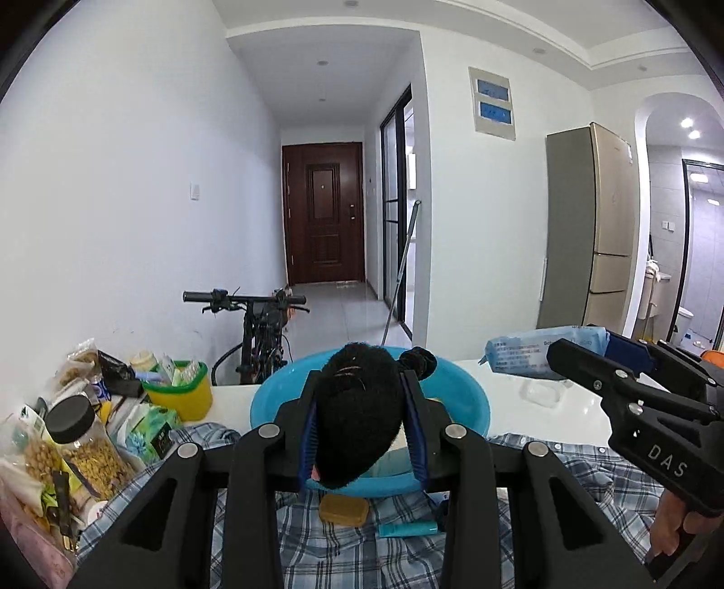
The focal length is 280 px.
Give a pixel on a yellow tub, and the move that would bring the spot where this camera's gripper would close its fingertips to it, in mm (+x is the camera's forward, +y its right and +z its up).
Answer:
(181,389), offset (277, -322, -115)

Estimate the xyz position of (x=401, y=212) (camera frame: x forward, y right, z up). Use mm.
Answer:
(2512, 374, 880)

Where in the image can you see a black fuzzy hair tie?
(357, 412)

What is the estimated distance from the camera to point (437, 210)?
1529 millimetres

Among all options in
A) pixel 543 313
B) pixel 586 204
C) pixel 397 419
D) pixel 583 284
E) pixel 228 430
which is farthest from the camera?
pixel 543 313

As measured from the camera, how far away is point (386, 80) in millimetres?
2053

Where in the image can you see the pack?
[533,356]

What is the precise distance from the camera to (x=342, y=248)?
421.0cm

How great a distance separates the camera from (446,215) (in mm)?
1544

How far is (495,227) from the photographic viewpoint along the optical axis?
5.226 feet

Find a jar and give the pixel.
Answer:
(87,444)

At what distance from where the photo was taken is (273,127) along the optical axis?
2.852 metres

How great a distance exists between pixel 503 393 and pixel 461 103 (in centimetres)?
166.3

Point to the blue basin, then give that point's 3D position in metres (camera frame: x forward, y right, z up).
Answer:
(466, 403), at (0.392, 0.163, -0.152)

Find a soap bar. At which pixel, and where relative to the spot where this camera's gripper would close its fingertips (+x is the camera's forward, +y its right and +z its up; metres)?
[343,509], offset (0.149, -0.022, -0.219)

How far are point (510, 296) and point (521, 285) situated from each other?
0.422ft

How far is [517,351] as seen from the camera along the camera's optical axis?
14.4 centimetres

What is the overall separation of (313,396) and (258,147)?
2831mm

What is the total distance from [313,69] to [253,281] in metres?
1.996

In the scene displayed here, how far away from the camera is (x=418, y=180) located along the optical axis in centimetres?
165.6

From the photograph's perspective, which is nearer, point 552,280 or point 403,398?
point 403,398

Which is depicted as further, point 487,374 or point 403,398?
point 487,374

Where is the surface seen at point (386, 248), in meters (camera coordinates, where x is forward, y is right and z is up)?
(3.232, 0.296, 0.677)
